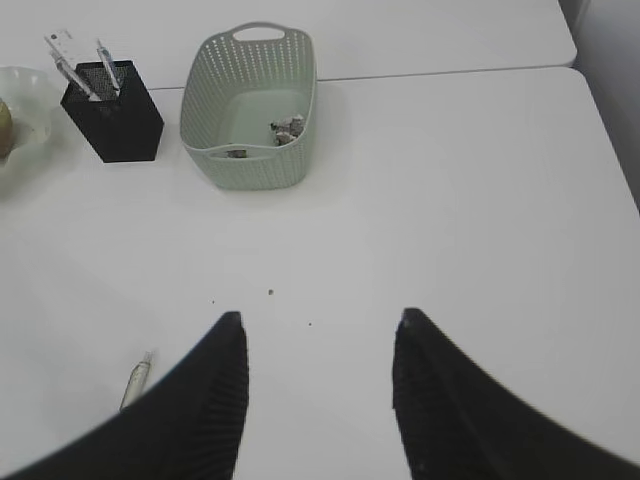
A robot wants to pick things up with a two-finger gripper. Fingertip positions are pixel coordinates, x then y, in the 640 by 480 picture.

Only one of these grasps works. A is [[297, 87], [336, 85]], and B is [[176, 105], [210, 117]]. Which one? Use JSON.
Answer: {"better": "A", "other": "off_balance"}

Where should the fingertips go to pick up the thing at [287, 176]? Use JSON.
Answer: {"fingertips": [[303, 101], [330, 101]]}

